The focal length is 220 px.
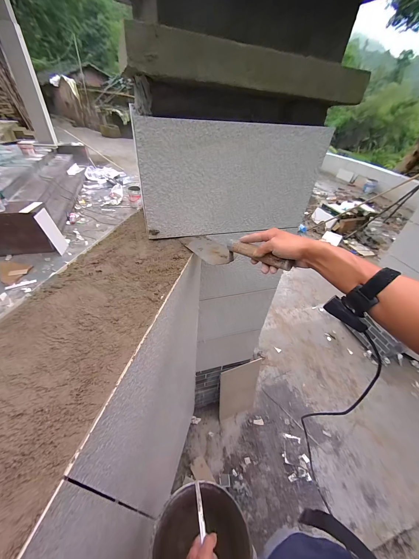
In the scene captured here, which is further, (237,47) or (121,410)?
(237,47)

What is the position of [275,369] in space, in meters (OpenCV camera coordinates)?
(0.712, 0.969, 2.317)

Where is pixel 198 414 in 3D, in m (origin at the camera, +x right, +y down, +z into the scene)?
(-0.098, 1.176, 1.881)

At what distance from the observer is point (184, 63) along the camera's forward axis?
1.412 ft

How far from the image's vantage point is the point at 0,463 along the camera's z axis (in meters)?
0.27

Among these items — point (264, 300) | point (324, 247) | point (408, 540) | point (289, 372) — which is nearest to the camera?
point (324, 247)

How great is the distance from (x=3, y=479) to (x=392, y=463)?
7.951 ft

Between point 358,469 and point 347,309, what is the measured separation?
6.642ft

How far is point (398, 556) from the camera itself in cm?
136.9

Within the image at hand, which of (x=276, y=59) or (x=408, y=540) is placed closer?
(x=276, y=59)

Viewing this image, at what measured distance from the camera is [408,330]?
30.1 centimetres

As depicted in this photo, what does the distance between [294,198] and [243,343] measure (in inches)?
43.83

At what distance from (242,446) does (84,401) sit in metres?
1.83

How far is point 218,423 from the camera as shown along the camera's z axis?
1.83m

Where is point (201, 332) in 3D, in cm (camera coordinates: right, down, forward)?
(-4.3, 28.6, 115.6)

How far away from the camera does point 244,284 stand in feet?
3.24

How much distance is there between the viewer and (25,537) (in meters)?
0.23

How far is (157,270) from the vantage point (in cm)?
58.0

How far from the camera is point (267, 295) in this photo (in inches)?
42.97

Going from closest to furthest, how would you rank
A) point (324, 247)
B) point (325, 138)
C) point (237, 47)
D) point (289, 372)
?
point (324, 247)
point (237, 47)
point (325, 138)
point (289, 372)

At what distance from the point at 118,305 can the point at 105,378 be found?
0.16m

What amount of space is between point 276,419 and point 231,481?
22.77 inches

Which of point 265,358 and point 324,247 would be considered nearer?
point 324,247
